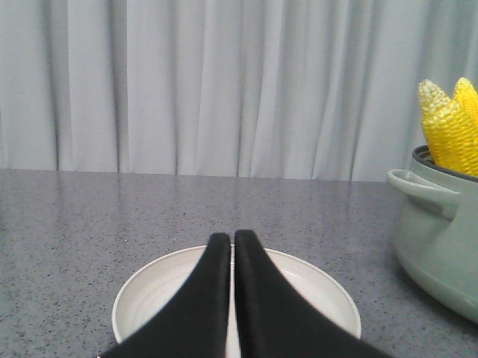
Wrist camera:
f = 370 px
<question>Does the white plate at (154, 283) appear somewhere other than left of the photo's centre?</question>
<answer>no</answer>
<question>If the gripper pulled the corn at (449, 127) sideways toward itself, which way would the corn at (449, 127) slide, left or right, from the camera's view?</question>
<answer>left</answer>
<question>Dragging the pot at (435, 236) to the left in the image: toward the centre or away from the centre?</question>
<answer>toward the centre</answer>
